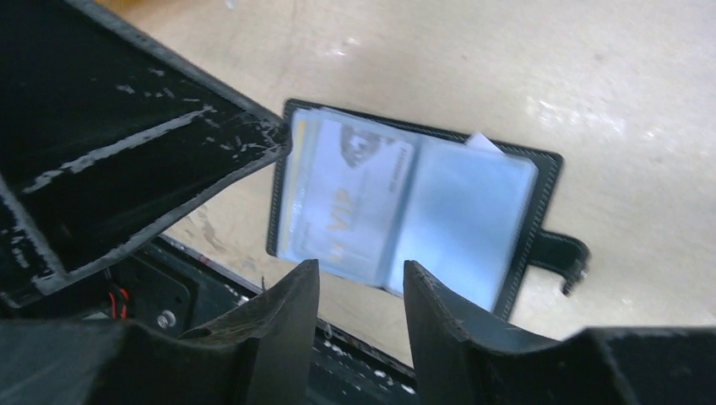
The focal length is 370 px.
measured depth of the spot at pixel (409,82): 0.200 m
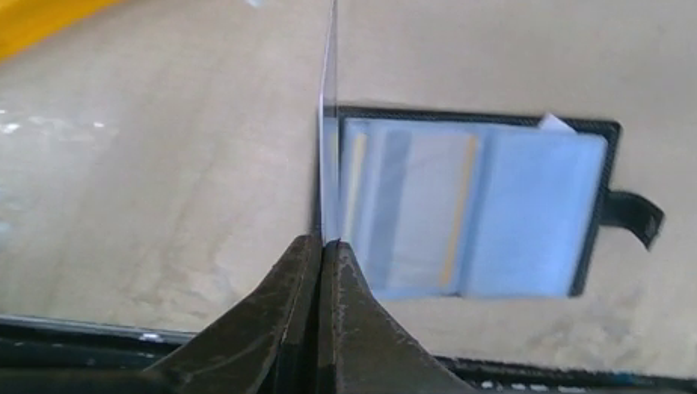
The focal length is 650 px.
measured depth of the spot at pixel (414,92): 0.313 m
